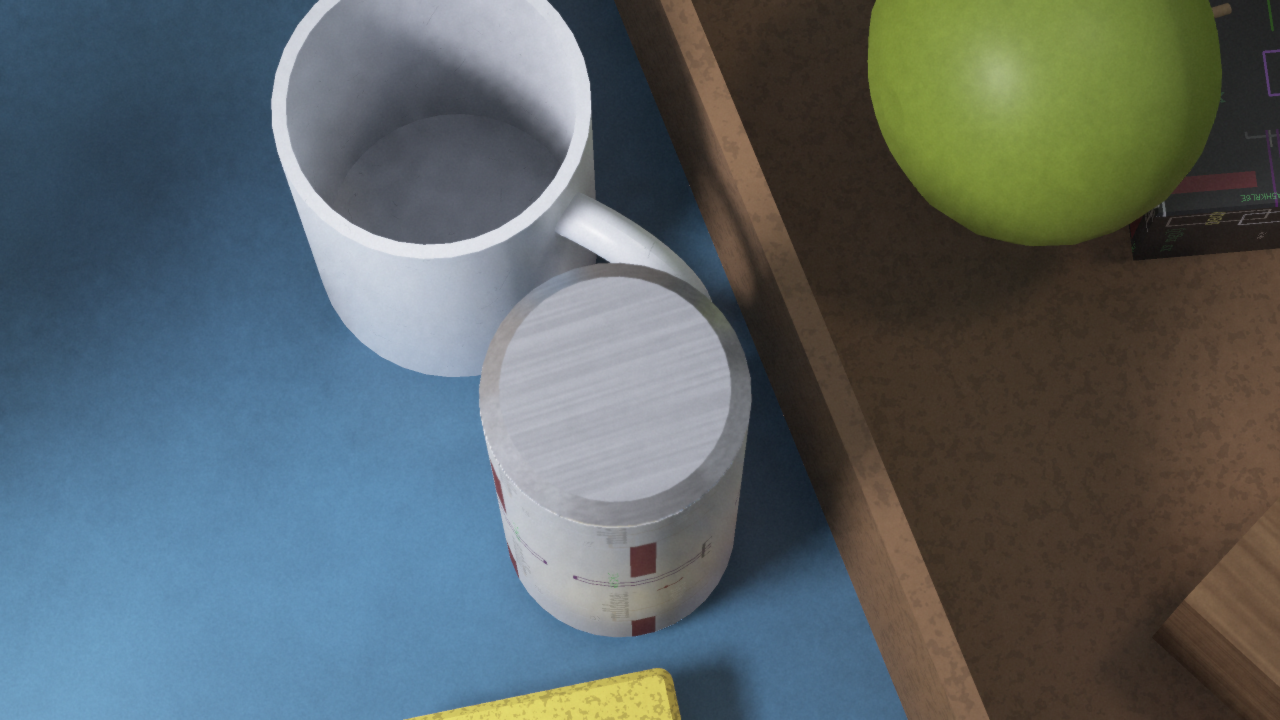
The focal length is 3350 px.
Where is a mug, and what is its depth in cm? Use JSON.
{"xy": [444, 169], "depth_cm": 79.7}
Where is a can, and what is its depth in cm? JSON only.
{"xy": [617, 445], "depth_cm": 64.7}
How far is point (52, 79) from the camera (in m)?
0.807
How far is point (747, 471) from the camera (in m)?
0.783
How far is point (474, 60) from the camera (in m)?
0.762
